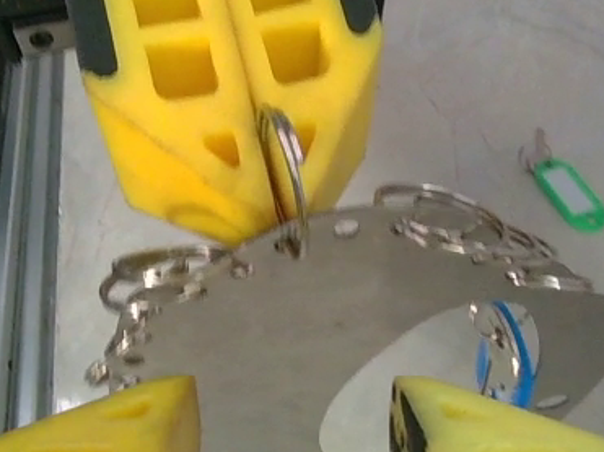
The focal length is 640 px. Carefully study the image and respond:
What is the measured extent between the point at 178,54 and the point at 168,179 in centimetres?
2.0

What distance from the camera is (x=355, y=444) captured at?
0.27 meters

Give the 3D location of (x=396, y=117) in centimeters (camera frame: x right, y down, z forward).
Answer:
(5.7, -6.6, 38.5)

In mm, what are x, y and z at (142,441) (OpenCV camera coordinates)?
(-18, 24, 73)

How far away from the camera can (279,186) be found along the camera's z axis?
97 millimetres

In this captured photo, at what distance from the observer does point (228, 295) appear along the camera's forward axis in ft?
0.36

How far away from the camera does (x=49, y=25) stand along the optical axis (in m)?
0.15

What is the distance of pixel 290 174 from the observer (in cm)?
9.4

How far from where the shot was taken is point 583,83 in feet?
1.29

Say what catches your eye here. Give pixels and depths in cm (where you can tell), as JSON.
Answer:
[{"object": "mint-green key", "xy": [565, 194], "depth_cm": 34.0}, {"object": "blue key", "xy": [500, 350]}, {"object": "keyring", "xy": [293, 347]}, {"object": "small thin ring", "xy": [284, 168]}]

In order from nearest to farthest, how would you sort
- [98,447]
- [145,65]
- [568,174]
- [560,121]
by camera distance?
[98,447] < [145,65] < [568,174] < [560,121]

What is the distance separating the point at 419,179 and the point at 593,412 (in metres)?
0.14

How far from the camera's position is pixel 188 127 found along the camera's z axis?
9.5 centimetres

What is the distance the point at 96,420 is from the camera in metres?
0.08

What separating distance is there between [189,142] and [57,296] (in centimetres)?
25.8

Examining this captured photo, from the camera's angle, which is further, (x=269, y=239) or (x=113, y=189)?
(x=113, y=189)

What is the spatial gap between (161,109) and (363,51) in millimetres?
34

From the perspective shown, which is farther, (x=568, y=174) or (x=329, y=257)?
(x=568, y=174)
